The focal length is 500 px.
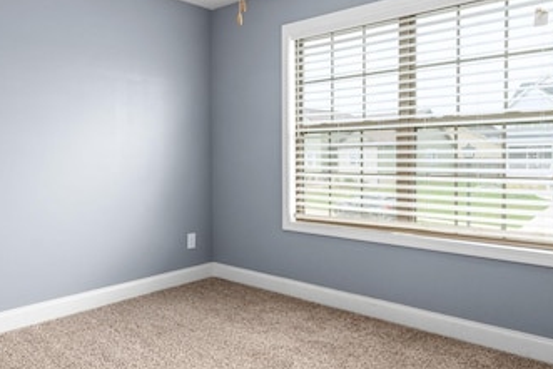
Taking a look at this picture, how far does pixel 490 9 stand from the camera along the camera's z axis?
2881mm

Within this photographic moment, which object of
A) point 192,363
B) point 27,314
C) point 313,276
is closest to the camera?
point 192,363

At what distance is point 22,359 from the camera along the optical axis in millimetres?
2646

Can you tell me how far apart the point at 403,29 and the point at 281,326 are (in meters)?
2.07

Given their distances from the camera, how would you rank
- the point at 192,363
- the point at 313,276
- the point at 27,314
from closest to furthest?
the point at 192,363 → the point at 27,314 → the point at 313,276

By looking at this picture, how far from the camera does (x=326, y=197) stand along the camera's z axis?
148 inches

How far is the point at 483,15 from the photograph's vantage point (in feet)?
9.54

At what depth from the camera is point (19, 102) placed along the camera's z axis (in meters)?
3.06

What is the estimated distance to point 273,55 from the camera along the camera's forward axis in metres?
3.90

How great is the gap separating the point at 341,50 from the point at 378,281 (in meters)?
1.63

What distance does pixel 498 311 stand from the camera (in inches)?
115

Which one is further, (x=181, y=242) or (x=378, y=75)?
(x=181, y=242)

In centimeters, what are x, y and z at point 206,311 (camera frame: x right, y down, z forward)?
(-50, 88, 350)

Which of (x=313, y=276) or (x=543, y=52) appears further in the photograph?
(x=313, y=276)

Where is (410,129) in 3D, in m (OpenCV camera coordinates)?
(0.86, -0.36, 3.27)

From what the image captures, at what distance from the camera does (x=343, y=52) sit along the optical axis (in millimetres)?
3585

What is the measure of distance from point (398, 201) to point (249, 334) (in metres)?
1.29

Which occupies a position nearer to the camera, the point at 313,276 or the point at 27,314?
the point at 27,314

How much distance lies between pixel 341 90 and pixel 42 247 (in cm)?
234

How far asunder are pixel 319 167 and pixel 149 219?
4.61 feet

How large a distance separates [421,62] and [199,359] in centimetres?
223

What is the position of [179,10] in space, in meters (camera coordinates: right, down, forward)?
(-0.82, -1.47, 4.06)

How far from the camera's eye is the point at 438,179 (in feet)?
10.3
